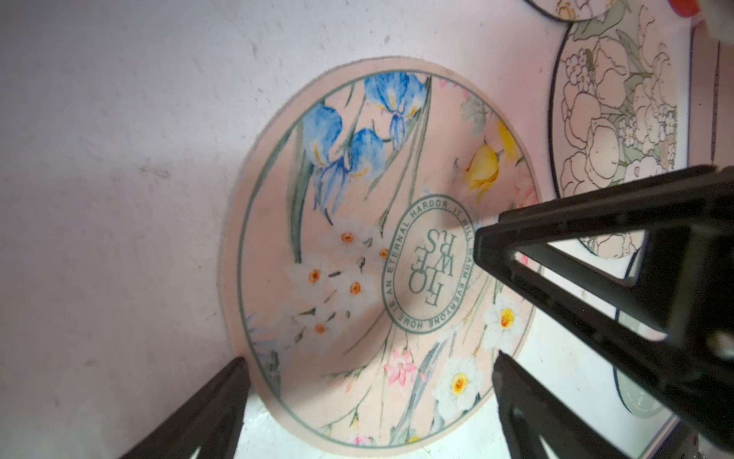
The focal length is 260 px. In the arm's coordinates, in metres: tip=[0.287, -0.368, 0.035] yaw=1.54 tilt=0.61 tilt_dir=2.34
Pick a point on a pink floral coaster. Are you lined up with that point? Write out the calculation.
Pink floral coaster: pixel (371, 322)
Where the gripper would land if lowered straight down: (347, 345)
Offset right in the picture ≈ 0.011 m
Offset up in the picture ≈ 0.007 m
Picture right, in the arm's axes = (cos(yaw), sin(yaw)) = (cos(1.54), sin(1.54)) = (0.031, 1.000)
Picture up, in the arm's axes = (-sin(yaw), cos(yaw)) = (-1.000, 0.031)
Move = offset right × picture right + offset up × picture up = 0.011 × (0.031, 1.000) + 0.007 × (-1.000, 0.031) = (-0.007, 0.011) m
Target = tip + move = (0.287, -0.368) + (-0.007, 0.011) = (0.280, -0.357) m
Distance to move = √((-0.007)² + 0.011²) = 0.013 m
Lined up (within 0.02 m)? 0.013 < 0.02, so yes
